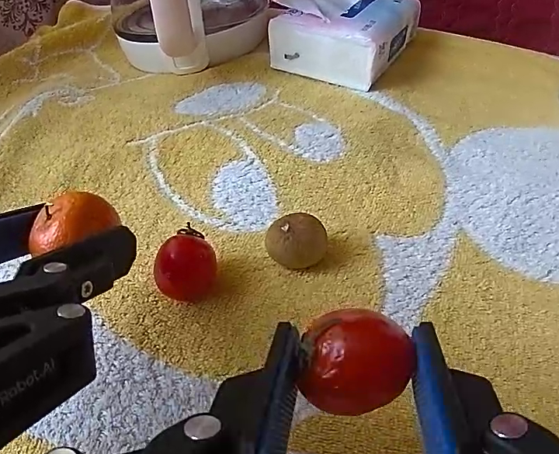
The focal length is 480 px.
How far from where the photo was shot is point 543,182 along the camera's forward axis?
0.257 meters

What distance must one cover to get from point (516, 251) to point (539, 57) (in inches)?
11.18

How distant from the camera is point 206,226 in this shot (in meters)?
0.249

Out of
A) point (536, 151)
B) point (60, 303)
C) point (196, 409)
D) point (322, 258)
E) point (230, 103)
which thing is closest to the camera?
point (60, 303)

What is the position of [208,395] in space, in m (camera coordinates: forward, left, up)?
(0.179, 0.029, -0.066)

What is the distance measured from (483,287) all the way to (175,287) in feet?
0.461

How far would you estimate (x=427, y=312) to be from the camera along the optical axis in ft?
0.660

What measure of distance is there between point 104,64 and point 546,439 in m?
0.465

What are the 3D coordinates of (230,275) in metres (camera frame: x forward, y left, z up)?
(0.225, 0.024, -0.023)

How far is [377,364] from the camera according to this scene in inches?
4.12

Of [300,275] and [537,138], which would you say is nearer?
[300,275]

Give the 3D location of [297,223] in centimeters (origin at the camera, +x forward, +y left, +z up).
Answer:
(21.5, -0.8, 0.1)

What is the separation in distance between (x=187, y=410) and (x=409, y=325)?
0.325 ft

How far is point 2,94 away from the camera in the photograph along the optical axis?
1.279 ft

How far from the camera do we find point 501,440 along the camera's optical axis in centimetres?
6.8

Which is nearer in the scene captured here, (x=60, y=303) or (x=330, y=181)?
(x=60, y=303)

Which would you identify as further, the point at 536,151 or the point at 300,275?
the point at 536,151

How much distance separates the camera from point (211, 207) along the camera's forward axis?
260 mm

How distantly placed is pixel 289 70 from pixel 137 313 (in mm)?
248

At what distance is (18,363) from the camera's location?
0.084m

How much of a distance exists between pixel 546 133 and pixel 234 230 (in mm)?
233

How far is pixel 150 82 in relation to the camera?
38.2 cm

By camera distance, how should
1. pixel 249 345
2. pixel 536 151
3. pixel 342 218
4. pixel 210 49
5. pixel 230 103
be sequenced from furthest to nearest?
1. pixel 210 49
2. pixel 230 103
3. pixel 536 151
4. pixel 342 218
5. pixel 249 345
